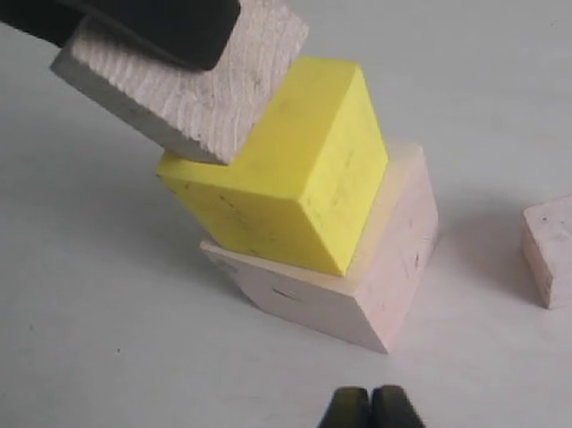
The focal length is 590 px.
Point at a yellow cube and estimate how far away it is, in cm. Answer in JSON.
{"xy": [290, 204], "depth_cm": 19.8}
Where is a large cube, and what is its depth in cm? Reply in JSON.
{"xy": [199, 115], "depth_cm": 17.6}
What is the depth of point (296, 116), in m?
0.21
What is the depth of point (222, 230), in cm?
24.4
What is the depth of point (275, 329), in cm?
33.3
